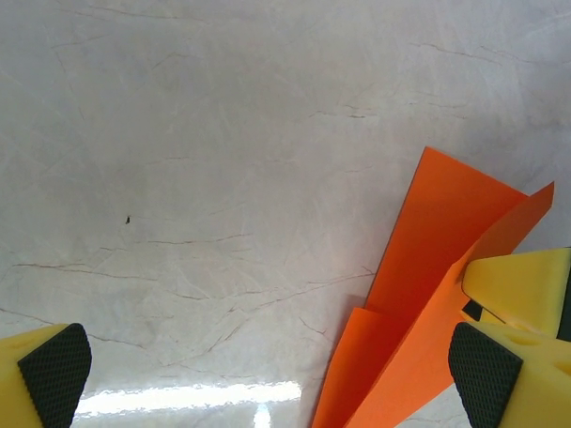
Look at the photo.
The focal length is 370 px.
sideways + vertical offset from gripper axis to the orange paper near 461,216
11.0 centimeters right and 2.4 centimeters down
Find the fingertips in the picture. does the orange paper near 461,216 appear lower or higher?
Higher
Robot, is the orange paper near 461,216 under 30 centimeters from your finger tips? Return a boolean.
True
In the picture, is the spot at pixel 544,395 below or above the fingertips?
Below
